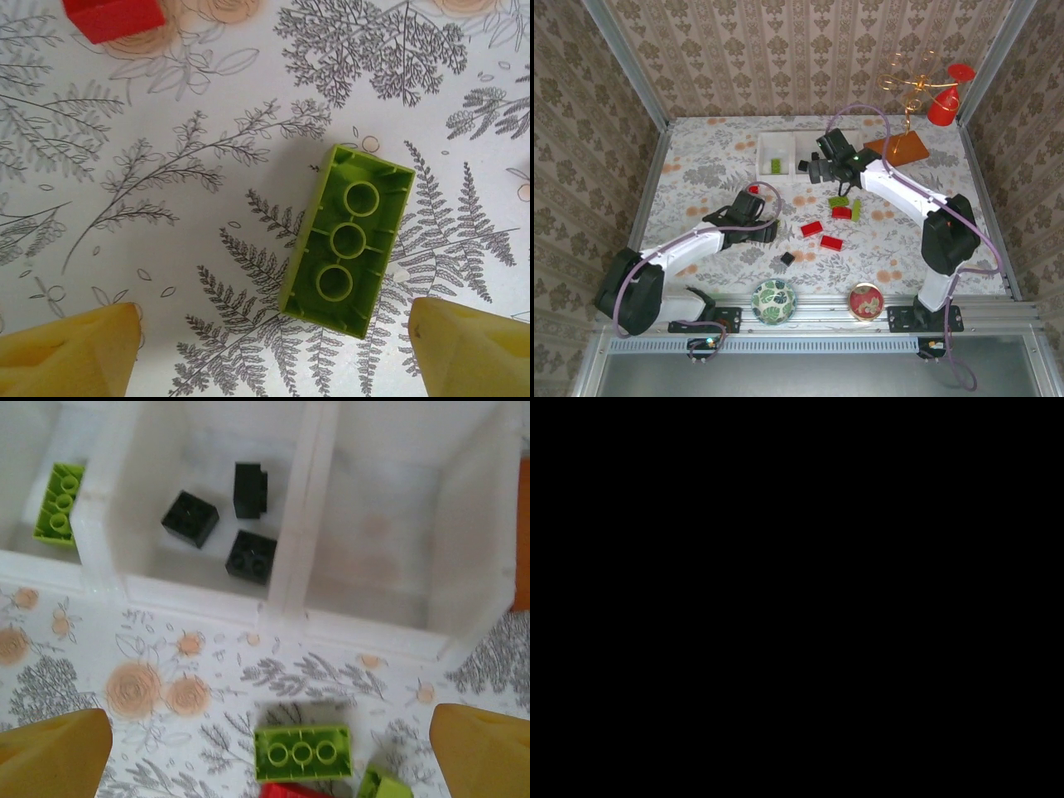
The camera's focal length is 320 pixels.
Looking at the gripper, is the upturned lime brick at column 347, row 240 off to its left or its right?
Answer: Right
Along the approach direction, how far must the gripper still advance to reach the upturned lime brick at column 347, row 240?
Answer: Roughly 1.5 in
